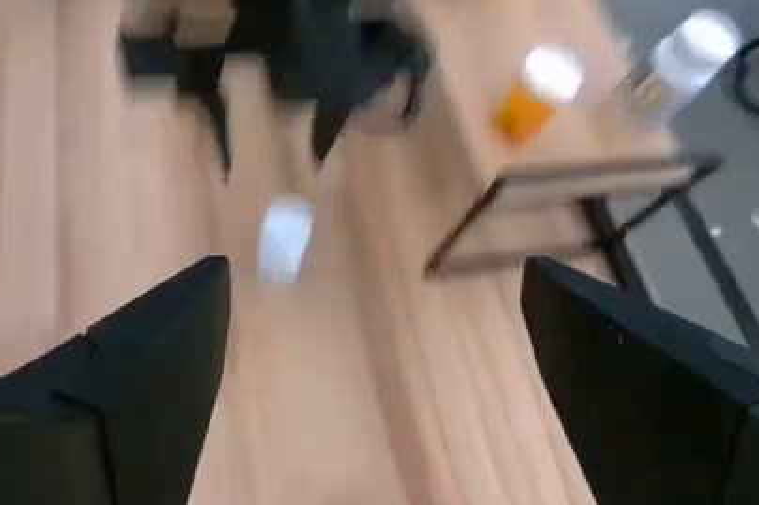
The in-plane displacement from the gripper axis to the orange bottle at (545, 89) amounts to 145 mm to the right and 40 mm down.
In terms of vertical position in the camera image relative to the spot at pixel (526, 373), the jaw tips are further up.
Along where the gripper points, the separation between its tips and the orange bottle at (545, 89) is 333 mm.
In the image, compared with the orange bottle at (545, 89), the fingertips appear lower.
